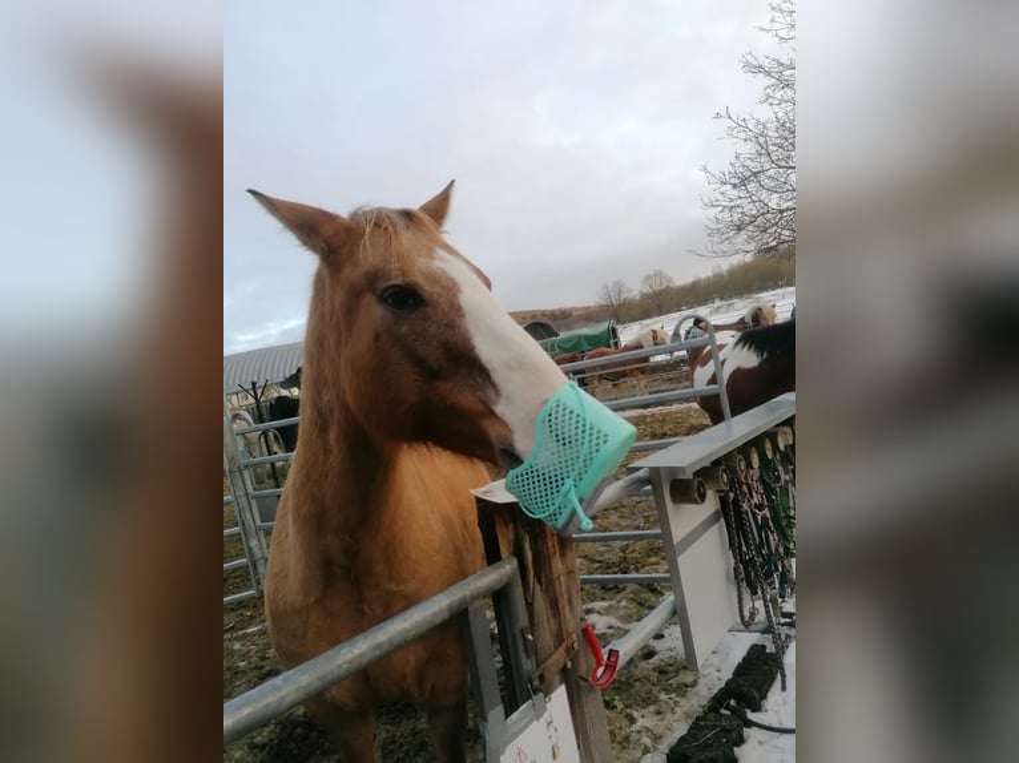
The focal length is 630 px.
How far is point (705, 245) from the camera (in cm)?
168.5
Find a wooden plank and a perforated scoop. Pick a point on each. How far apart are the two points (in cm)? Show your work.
Wooden plank: at (720, 437), depth ≈ 195.1 cm
Perforated scoop: at (570, 457), depth ≈ 120.3 cm
Offset in the image plane ≈ 53.6 cm
Depth offset = 195.1 - 120.3 = 74.8 cm
Total distance = √(offset in the image plane² + depth offset²) = √(53.6² + 74.8²) = 92.0 cm
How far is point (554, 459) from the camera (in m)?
1.201
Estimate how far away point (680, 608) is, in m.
1.808
